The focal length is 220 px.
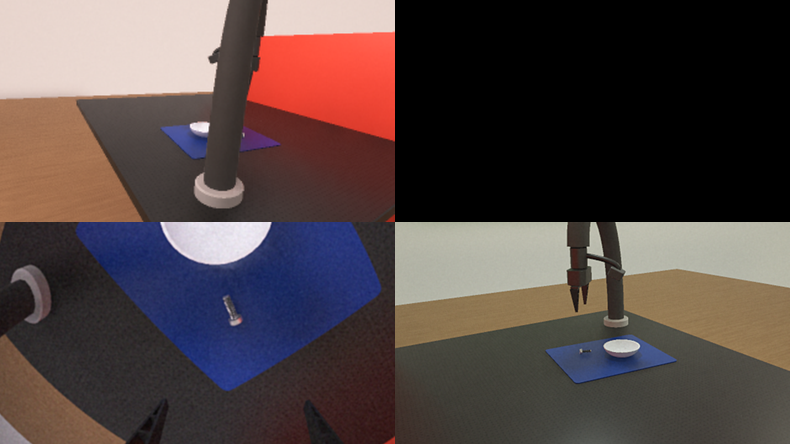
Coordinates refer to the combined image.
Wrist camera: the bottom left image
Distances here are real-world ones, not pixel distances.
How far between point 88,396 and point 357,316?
0.46 m

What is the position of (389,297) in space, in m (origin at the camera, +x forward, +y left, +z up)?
(0.191, -0.240, 0.045)

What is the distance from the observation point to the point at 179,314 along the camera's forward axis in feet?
0.83

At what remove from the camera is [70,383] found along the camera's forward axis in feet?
1.20

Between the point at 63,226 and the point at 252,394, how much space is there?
0.35 meters

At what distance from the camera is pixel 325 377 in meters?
0.26

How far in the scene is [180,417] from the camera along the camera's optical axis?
0.35 meters

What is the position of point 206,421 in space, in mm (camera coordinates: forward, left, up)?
(342, -12, -148)

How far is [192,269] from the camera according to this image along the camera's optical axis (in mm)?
224

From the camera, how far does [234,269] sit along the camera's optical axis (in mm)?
215

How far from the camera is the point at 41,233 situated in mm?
234

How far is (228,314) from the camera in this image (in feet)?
0.79

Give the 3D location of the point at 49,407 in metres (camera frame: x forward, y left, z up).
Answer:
(1.832, 1.603, -0.775)

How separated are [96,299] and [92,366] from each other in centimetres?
12.0

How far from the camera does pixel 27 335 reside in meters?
0.33
